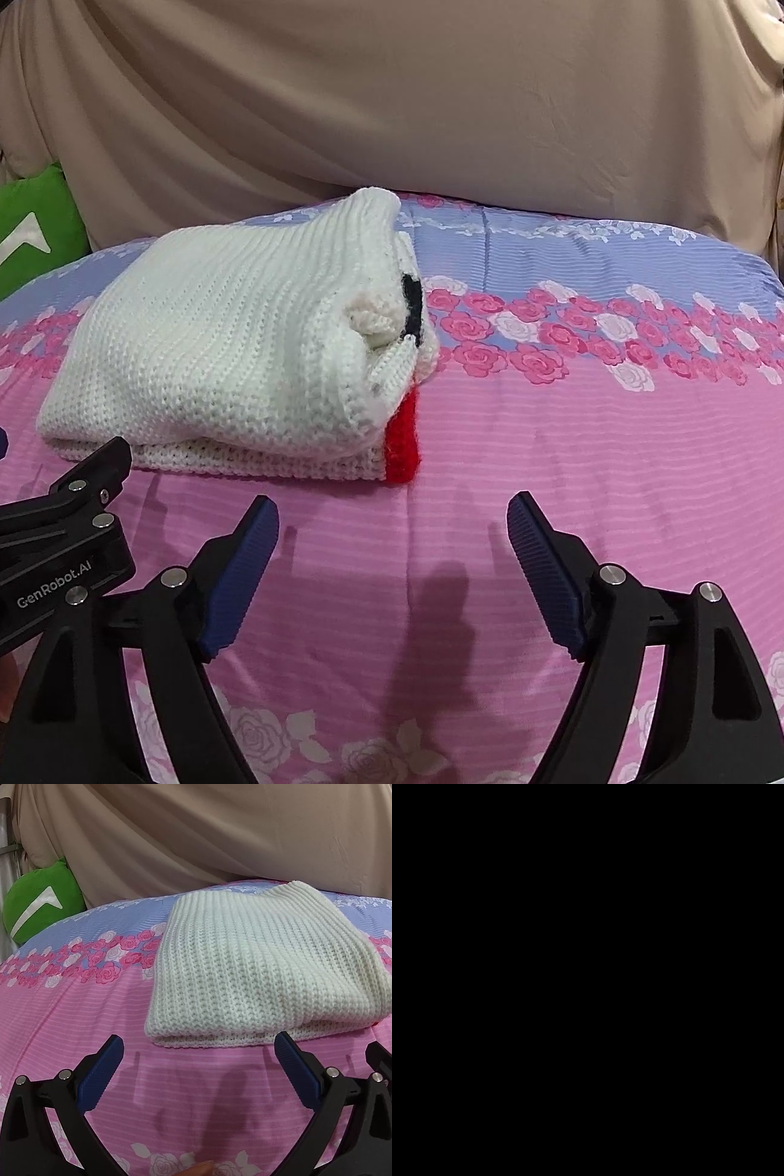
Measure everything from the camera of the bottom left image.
**Is the white knitted garment near (262, 968) nearer the camera than pixel (198, 856), or is it the reverse? Answer in a sentence.**
Pretty sure it's the white knitted garment near (262, 968).

**What's the camera depth reading for pixel (168, 825)? Tell me briefly.**
31.0 centimeters from the camera.

**Which one is farther, camera-wise: pixel (52, 1008) or pixel (105, 853)? Tell me briefly.**
pixel (105, 853)

**what is distance of pixel (294, 992) to the camera
Answer in a sentence.**
The depth is 11.1 centimeters.

**From this vantage point, how far off is pixel (123, 1132)? Tell me briefly.**
Around 9.1 centimeters.

